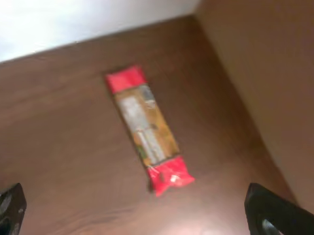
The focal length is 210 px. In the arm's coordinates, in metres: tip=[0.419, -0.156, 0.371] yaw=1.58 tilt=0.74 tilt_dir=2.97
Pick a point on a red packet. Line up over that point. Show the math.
Red packet: at (149, 138)
Going straight down, the gripper lands at: (108, 185)
Error right in the image ≈ 0.083 m
Error up in the image ≈ 0.097 m
Image right, in the arm's axes = (cos(yaw), sin(yaw)) = (cos(1.58), sin(1.58)) = (-0.009, 1.000)
Image up, in the arm's axes = (-sin(yaw), cos(yaw)) = (-1.000, -0.009)
Move = error right · image right + error up · image up = 0.083 · (-0.009, 1.000) + 0.097 · (-1.000, -0.009) = (-0.098, 0.082) m
New position = tip + move = (0.419, -0.156) + (-0.098, 0.082) = (0.321, -0.074) m
Length of the move = √((-0.098)² + 0.082²) = 0.128 m
Lined up before moving (within 0.02 m)? 0.128 ≥ 0.02, so no
